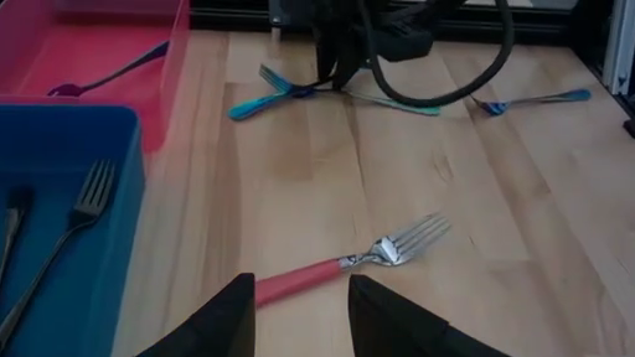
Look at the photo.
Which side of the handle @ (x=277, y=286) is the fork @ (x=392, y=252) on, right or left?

right

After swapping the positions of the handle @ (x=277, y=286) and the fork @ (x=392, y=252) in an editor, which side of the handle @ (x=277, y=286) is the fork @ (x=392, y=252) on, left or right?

left

